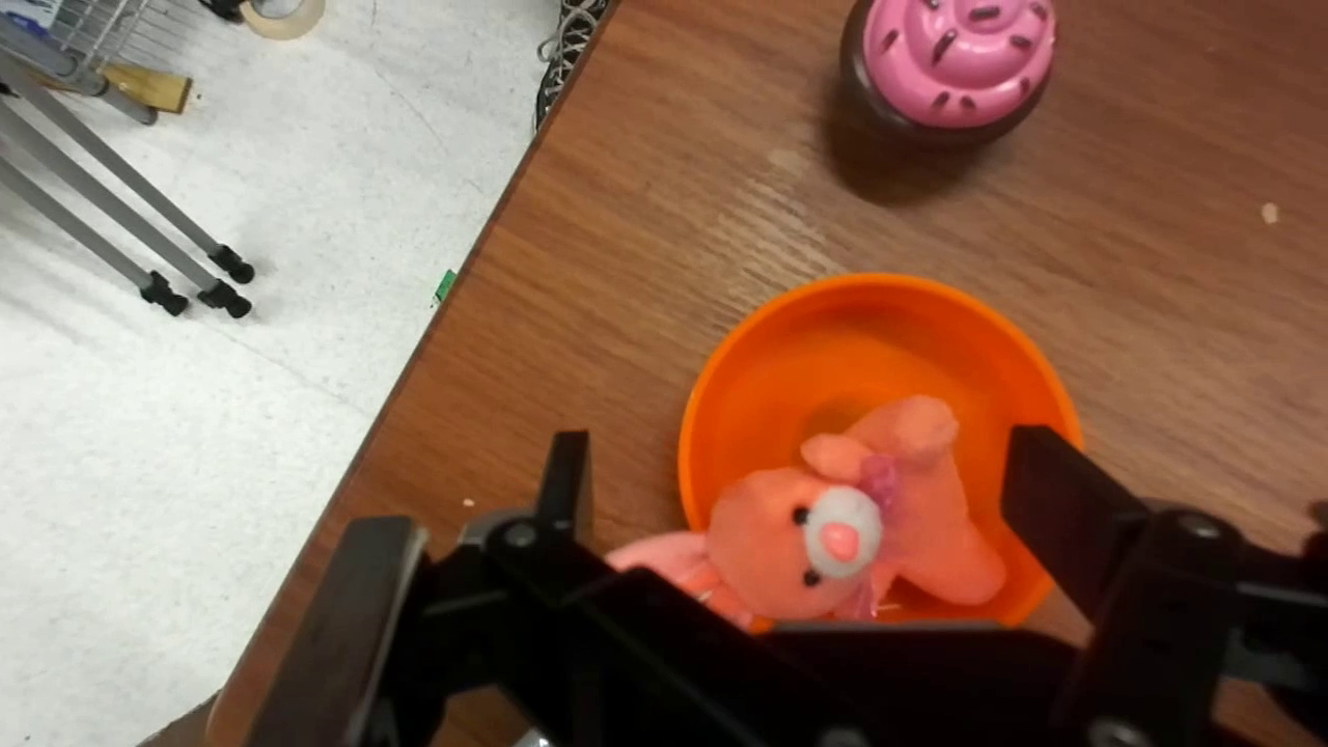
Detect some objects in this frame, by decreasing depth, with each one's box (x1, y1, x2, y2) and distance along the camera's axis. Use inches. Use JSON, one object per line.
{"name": "yellow wooden block", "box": [104, 63, 192, 114], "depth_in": 40.7}
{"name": "orange bowl", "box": [679, 274, 1082, 626], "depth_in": 7.8}
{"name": "pink toy cupcake", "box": [841, 0, 1056, 145], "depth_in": 6.8}
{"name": "pink stuffed bunny", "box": [607, 396, 1005, 627], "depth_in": 6.3}

